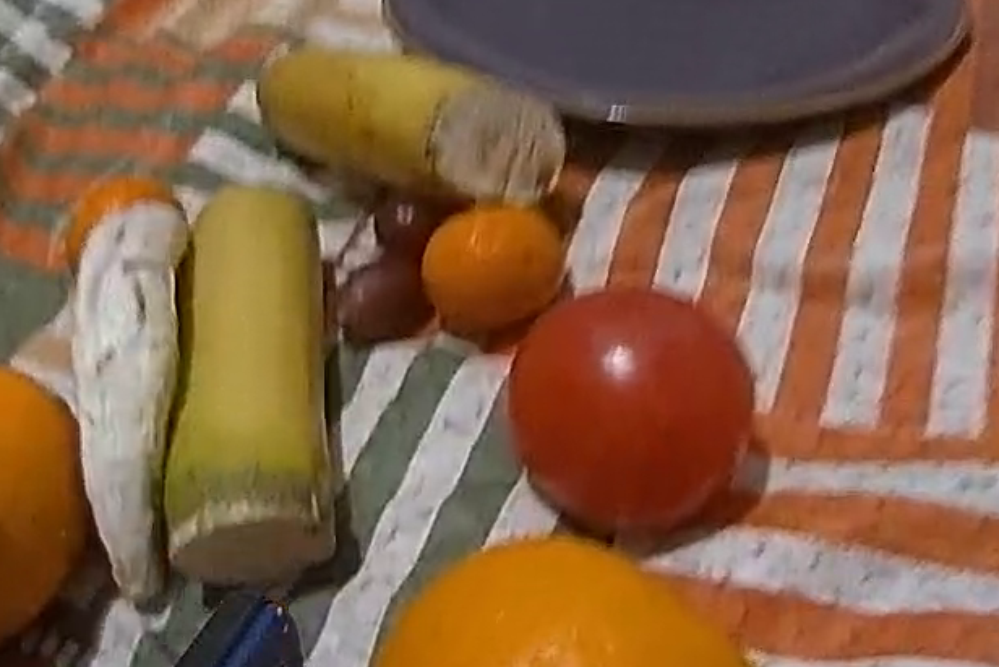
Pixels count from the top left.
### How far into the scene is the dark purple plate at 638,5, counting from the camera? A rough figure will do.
33 cm

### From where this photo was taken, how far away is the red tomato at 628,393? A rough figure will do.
18 cm

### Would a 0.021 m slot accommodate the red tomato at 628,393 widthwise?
no

